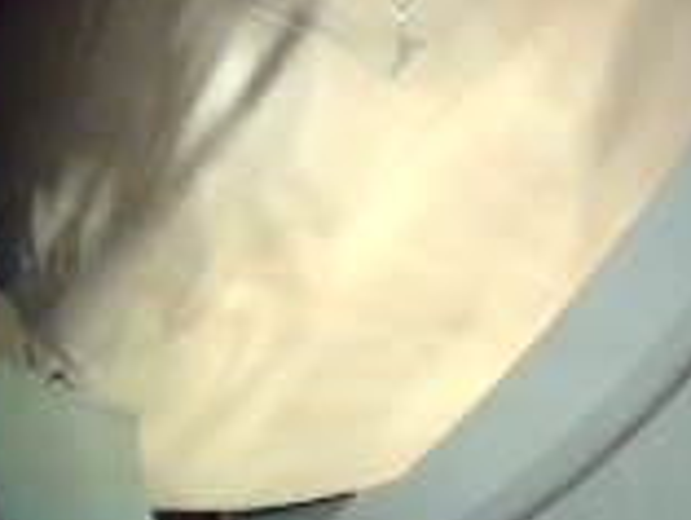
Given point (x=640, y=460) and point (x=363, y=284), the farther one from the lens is point (x=640, y=460).
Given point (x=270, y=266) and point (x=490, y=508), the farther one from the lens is point (x=490, y=508).
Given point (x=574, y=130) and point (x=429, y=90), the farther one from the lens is point (x=574, y=130).
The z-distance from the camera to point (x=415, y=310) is 17 centimeters.
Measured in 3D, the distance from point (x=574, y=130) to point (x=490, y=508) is 94 centimeters.
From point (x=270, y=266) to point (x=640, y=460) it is 77 centimeters.
